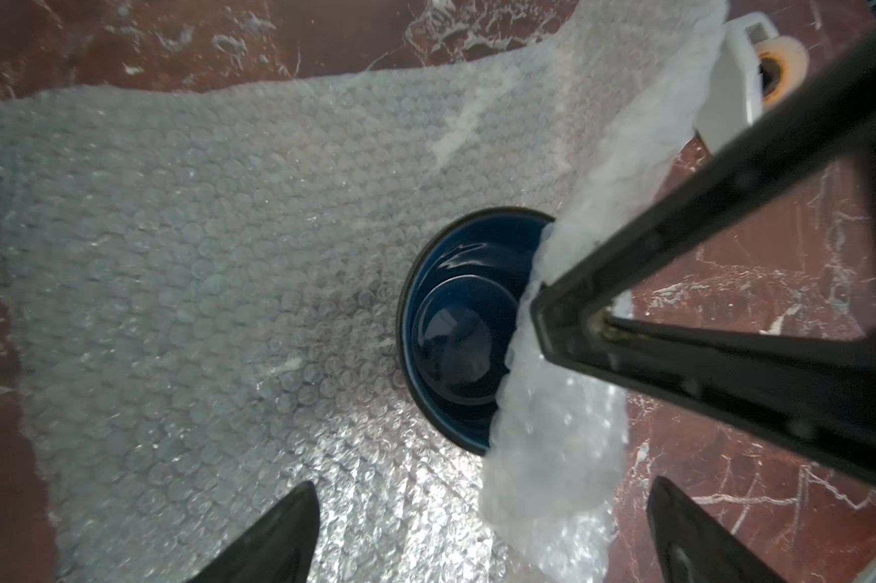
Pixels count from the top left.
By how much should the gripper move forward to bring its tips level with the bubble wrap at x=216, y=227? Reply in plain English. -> Along the tool axis, the bubble wrap at x=216, y=227 sits beyond the tool tip by 0.114 m.
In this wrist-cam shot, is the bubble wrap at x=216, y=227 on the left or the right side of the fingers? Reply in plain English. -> Relative to the end effector, the bubble wrap at x=216, y=227 falls on the left.
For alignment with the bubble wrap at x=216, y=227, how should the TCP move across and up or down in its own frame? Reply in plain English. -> The alignment correction needed for the bubble wrap at x=216, y=227 in the end effector's frame is 0.140 m left and 0.040 m up.
